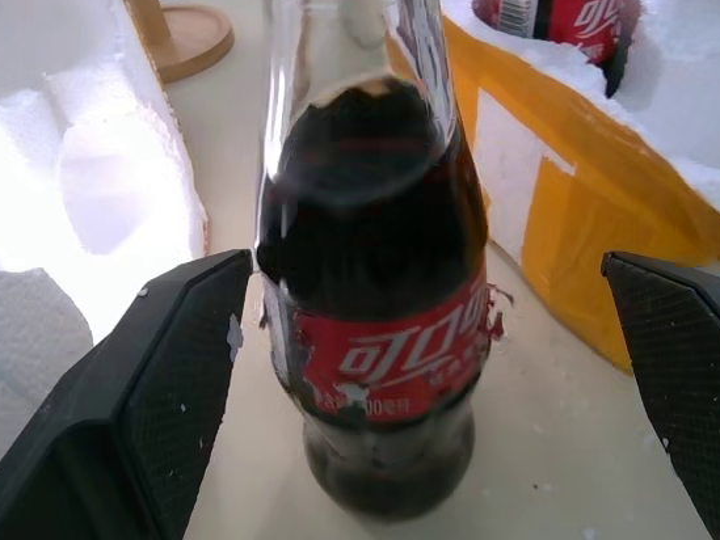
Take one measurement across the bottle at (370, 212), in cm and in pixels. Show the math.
True size ~ 4.7 cm
Endpoints: (259, 218), (483, 206)
Size in the image = sqrt((483 - 259)**2 + (218 - 206)**2) = 224 px
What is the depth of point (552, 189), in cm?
18.2
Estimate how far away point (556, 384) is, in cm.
19.9
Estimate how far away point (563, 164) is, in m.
0.17
